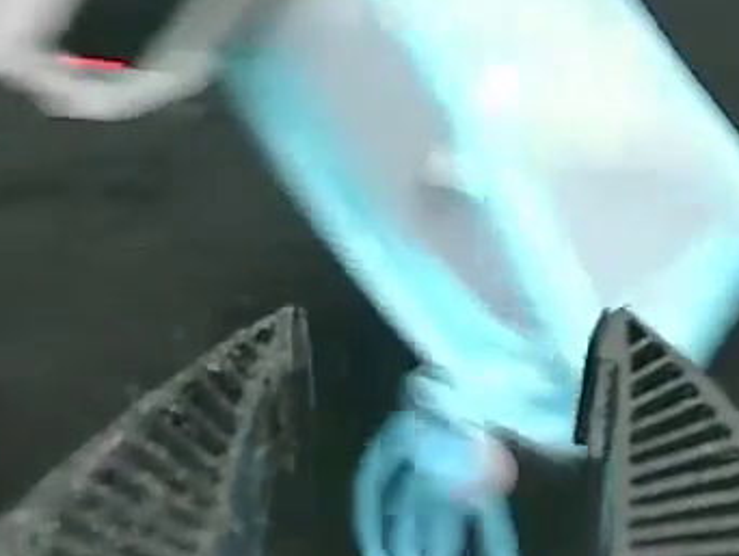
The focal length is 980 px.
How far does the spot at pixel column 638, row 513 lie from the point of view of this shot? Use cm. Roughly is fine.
9

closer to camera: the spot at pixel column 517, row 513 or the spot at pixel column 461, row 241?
spot at pixel column 461, row 241

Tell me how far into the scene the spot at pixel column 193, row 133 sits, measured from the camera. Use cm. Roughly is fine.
31

